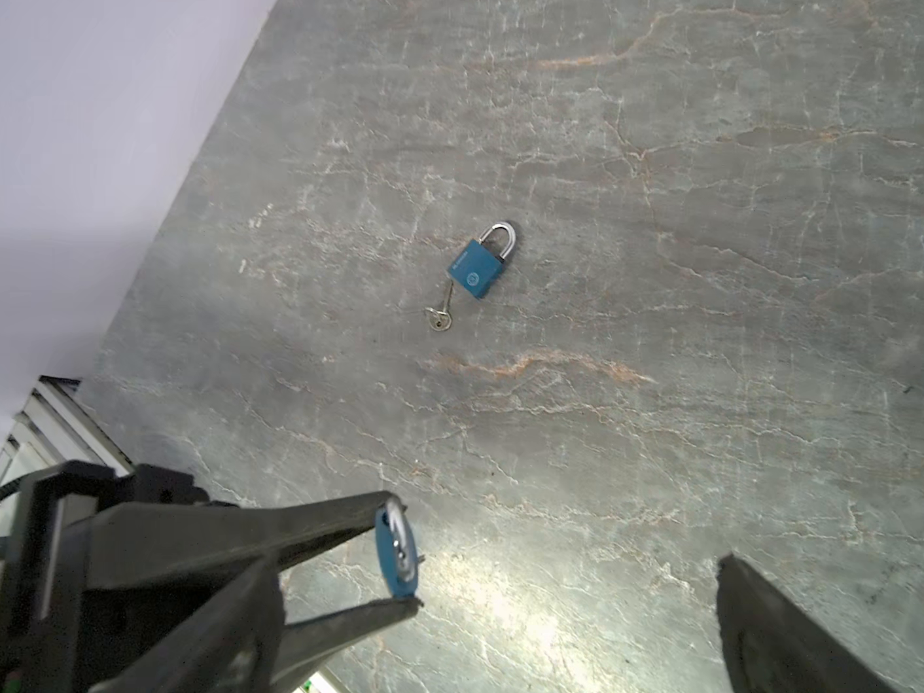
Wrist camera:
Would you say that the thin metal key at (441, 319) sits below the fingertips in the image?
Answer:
No.
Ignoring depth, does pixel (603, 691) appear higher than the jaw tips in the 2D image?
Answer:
No.
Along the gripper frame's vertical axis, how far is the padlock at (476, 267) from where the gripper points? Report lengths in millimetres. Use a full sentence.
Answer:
The up/down offset of the padlock at (476, 267) from the tool axis, in the end effector's frame, is 31mm down.
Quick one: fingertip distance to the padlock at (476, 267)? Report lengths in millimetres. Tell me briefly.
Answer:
Straight-line range from the fingertips to the padlock at (476, 267): 289mm.
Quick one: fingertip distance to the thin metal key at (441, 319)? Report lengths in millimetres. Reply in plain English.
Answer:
Straight-line range from the fingertips to the thin metal key at (441, 319): 298mm.
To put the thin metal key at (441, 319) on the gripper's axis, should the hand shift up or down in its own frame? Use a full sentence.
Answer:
In the gripper's frame, pointing straight at the thin metal key at (441, 319) requires the gripper to move down.
